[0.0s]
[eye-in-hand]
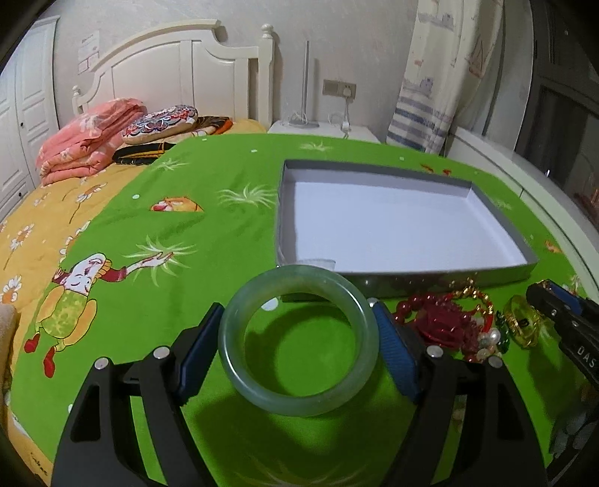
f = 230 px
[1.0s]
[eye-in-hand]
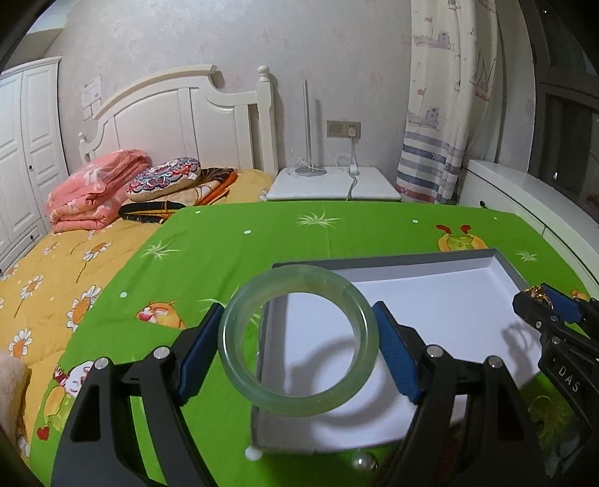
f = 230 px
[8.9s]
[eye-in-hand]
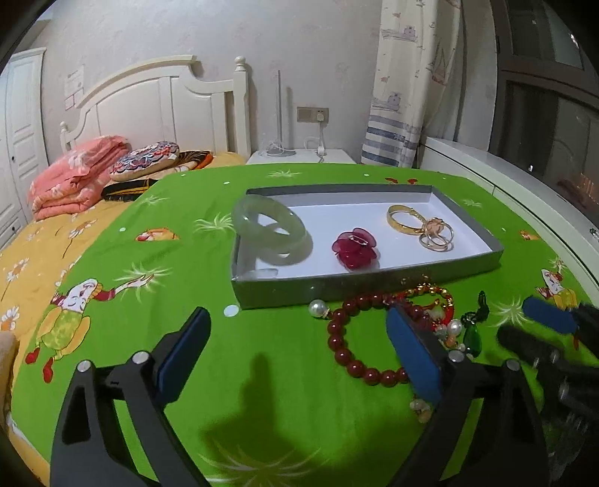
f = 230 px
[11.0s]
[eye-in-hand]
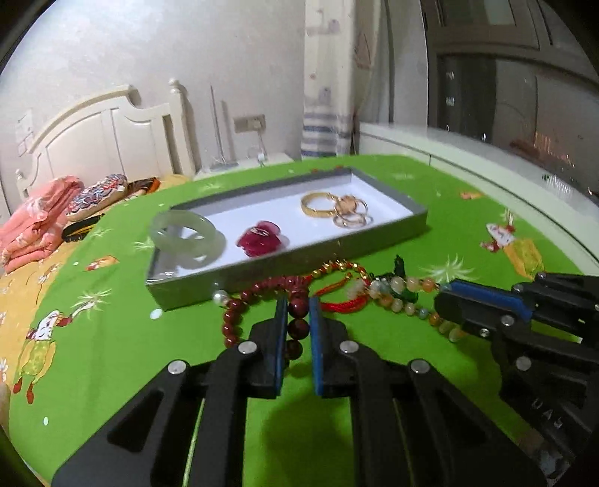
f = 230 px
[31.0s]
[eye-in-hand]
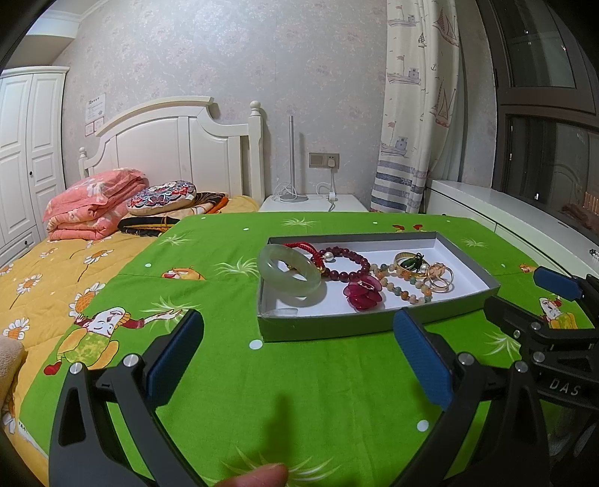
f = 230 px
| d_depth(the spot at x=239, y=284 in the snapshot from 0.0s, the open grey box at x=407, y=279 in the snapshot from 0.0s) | 2 cm |
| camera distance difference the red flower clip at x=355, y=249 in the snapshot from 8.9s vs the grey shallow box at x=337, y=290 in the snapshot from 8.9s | 3 cm |
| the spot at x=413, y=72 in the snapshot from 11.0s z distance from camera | 71 cm |
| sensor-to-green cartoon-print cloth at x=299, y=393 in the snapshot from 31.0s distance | 15 cm |
